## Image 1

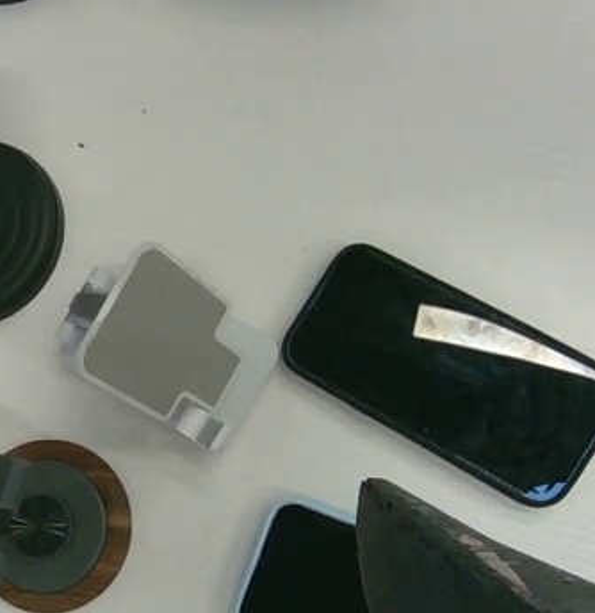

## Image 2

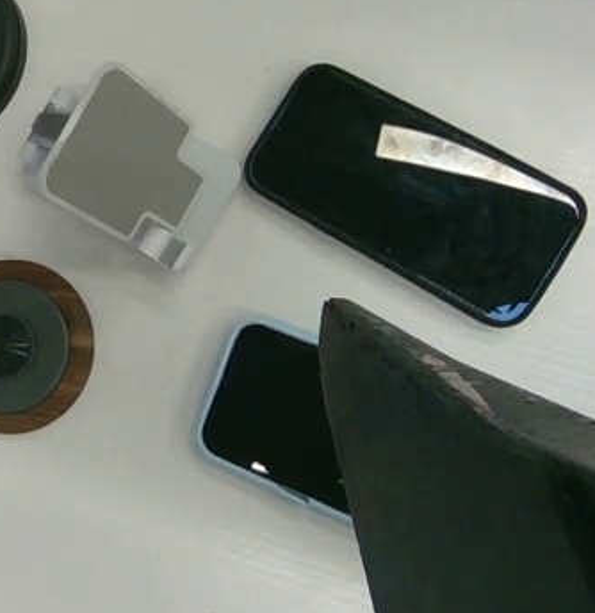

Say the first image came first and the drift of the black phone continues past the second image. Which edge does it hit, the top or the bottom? the top
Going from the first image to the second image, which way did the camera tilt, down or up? down
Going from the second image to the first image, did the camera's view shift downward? no
